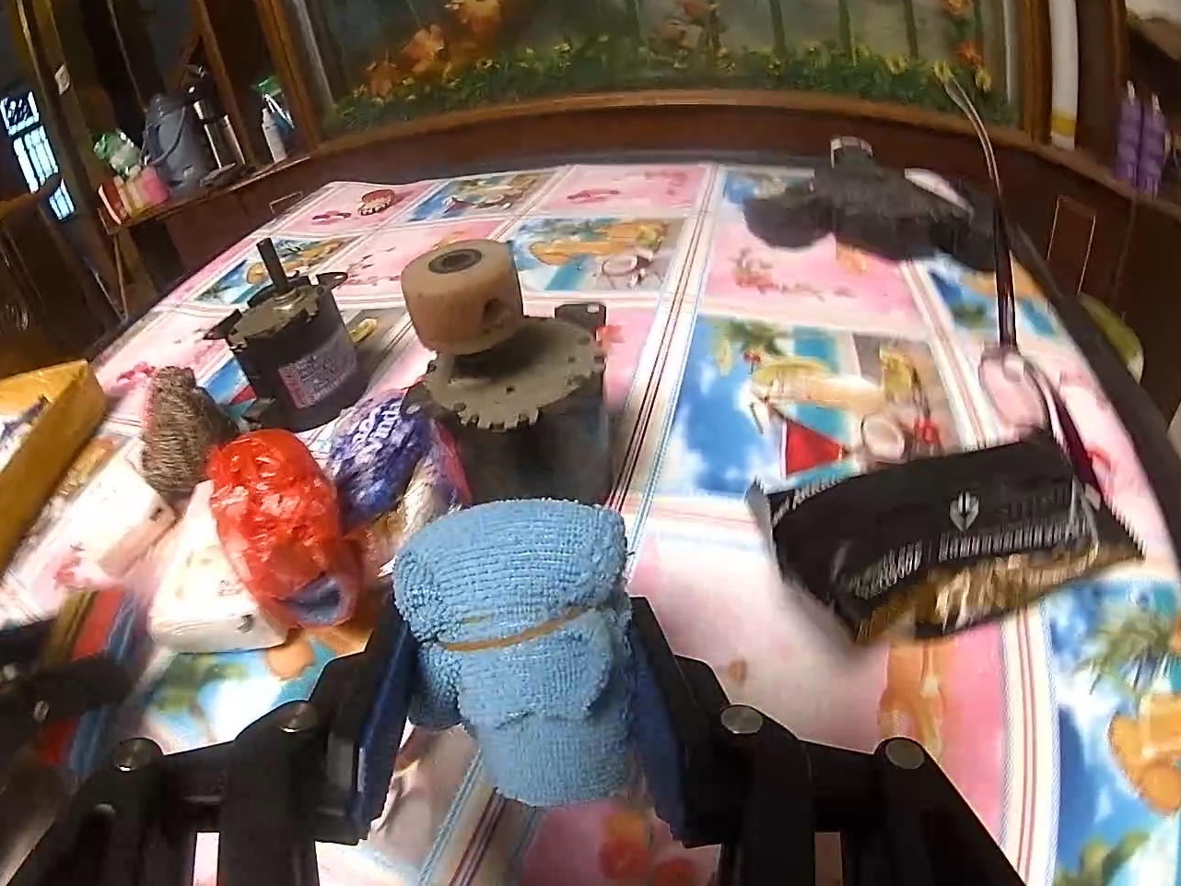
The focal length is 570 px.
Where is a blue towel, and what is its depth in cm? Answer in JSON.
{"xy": [513, 600], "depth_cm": 9.6}
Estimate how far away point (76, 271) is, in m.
2.739
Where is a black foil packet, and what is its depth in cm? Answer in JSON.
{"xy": [933, 547], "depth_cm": 12.8}
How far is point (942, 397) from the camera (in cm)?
20.0
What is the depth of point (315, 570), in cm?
15.7
